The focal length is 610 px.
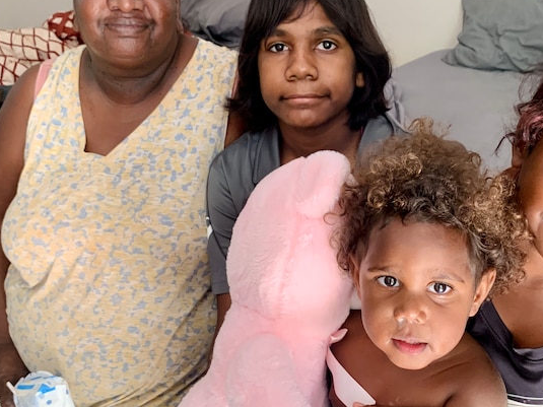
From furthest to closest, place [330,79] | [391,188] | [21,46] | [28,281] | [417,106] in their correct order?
[21,46] > [417,106] > [28,281] > [330,79] > [391,188]

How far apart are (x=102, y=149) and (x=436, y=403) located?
0.85m

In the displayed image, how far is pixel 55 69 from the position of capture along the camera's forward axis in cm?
136

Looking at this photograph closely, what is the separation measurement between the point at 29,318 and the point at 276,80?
0.68 metres

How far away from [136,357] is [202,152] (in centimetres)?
42

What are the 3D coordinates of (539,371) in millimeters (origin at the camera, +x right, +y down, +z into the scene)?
(352, 221, 774)

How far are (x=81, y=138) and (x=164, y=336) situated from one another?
0.45 m

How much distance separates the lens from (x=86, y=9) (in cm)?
123

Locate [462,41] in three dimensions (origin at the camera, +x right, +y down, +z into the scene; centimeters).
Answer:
(74, -63, 235)

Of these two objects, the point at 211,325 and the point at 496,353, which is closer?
the point at 496,353

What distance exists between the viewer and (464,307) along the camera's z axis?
732mm

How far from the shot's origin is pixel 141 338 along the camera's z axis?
118 centimetres

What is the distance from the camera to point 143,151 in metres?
1.24

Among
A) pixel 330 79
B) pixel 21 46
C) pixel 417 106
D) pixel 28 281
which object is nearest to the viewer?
pixel 330 79

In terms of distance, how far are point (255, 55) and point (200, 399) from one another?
62 centimetres

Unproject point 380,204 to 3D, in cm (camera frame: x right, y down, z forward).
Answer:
(14, 0, 76)

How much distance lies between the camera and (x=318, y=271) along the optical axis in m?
0.82

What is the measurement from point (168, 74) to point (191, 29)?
55.1 inches

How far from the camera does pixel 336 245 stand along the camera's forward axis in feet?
2.69

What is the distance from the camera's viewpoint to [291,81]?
104cm

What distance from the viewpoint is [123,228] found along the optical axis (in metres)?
1.20

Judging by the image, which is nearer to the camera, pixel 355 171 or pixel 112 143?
pixel 355 171

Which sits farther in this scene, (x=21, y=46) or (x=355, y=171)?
(x=21, y=46)
